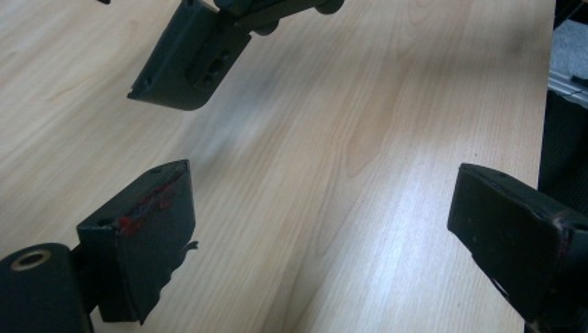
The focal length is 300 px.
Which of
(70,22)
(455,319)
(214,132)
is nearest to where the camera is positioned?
(455,319)

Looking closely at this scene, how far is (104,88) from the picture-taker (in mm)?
231

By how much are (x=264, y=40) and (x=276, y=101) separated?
2.63 inches

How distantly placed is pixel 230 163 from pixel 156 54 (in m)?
0.120

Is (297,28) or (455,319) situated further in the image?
(297,28)

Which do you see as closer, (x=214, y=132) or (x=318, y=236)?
(x=318, y=236)

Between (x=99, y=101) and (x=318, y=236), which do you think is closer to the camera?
(x=318, y=236)

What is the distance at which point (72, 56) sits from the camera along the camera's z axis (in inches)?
9.53

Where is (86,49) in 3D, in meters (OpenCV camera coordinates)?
(-0.171, -0.097, 0.246)

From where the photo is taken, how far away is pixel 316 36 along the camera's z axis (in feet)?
0.882

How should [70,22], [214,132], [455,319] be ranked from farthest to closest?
[70,22], [214,132], [455,319]

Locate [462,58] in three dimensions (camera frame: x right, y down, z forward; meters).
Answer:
(0.151, -0.097, 0.269)

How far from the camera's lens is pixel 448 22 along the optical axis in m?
0.288

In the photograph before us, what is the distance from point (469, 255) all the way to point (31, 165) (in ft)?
0.964

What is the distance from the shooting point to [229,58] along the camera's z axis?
0.103 m

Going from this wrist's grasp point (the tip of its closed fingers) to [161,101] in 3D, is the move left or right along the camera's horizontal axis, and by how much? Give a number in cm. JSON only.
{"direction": "left", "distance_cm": 5.4}

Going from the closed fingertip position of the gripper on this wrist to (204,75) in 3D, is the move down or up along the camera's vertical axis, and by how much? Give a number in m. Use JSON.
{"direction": "up", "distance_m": 0.038}

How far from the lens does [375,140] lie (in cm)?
22.5

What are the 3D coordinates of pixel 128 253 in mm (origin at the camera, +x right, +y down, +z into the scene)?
(-34, 18, 61)

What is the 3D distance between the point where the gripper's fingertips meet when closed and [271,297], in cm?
9.3

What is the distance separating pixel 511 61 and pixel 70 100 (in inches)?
14.58

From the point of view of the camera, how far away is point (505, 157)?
0.740ft

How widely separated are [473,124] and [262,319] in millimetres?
211

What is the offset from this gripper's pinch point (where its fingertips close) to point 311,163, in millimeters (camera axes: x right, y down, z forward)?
(3, -10, 100)

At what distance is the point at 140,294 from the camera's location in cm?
6.5

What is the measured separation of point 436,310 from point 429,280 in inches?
0.64

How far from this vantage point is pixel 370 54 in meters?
0.263
